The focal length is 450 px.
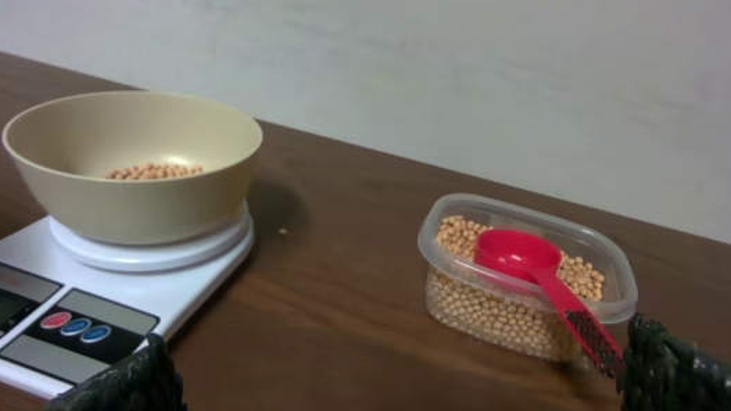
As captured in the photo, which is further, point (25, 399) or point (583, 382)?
point (583, 382)

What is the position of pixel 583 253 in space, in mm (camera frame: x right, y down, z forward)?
(185, 41, 371)

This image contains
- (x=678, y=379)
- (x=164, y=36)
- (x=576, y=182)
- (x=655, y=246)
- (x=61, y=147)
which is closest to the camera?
(x=678, y=379)

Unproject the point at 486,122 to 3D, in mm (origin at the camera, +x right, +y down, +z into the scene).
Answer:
(158, -108, 584)

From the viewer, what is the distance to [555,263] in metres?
0.332

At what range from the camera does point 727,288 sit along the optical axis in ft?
1.528

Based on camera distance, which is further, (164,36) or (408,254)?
(164,36)

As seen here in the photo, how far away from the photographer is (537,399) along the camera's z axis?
0.990 feet

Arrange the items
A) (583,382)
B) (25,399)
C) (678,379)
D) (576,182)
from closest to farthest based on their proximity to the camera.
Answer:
(678,379)
(25,399)
(583,382)
(576,182)

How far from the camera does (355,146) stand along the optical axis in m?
0.638

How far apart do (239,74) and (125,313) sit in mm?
440

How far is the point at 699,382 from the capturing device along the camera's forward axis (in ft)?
0.220

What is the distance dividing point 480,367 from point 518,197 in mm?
311

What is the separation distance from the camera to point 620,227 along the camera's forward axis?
1.816ft

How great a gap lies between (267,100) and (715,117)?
0.574m

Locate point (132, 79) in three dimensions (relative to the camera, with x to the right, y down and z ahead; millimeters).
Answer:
(-351, -190, 700)

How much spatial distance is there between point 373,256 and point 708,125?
43.7 cm

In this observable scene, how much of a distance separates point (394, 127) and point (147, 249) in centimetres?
38.2

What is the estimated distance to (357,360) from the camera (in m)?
0.311

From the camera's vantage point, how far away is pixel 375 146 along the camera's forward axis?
2.100 feet

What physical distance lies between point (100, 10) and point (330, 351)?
0.626 m

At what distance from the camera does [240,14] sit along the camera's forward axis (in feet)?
2.001
